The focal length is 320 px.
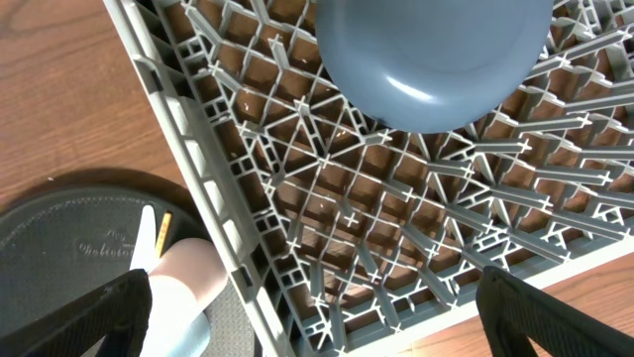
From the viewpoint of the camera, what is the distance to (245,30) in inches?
13.56

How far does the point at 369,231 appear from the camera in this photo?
357 millimetres

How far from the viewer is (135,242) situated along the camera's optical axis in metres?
0.362

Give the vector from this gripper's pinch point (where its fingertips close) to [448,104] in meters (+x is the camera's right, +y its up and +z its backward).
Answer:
(0.107, 0.092, -0.160)

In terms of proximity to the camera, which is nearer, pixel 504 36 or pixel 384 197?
pixel 504 36

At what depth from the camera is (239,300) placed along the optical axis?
371 millimetres

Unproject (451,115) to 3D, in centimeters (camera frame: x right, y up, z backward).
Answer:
(11.2, 5.0, -26.2)

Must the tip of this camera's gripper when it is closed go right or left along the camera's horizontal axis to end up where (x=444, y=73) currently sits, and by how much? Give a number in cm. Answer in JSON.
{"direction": "right", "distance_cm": 10.0}

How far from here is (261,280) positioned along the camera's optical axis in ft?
1.009

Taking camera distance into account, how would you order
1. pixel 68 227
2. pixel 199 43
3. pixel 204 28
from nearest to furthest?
pixel 204 28 < pixel 199 43 < pixel 68 227

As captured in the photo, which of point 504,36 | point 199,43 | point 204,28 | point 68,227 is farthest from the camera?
point 68,227

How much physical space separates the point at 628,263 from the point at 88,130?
638 millimetres

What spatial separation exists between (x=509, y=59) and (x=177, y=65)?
1.014 ft

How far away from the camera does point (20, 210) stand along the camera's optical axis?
0.353m

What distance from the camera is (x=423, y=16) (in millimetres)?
240

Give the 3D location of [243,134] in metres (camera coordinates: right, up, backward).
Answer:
(-0.075, 0.045, -0.340)

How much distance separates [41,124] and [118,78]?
10.3cm

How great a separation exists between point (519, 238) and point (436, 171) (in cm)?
11.2

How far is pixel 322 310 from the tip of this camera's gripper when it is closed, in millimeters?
298

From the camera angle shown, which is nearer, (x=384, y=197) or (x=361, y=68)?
(x=361, y=68)

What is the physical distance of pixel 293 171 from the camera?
34.8 cm

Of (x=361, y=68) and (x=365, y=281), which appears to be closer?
(x=361, y=68)

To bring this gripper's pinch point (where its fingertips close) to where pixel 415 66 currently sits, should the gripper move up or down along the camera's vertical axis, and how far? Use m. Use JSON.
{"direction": "up", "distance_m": 0.119}

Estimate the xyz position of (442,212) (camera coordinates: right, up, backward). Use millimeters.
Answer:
(145, -40, -362)

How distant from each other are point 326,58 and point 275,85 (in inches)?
3.21

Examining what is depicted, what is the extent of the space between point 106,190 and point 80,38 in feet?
0.557

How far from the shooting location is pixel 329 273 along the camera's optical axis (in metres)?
0.362
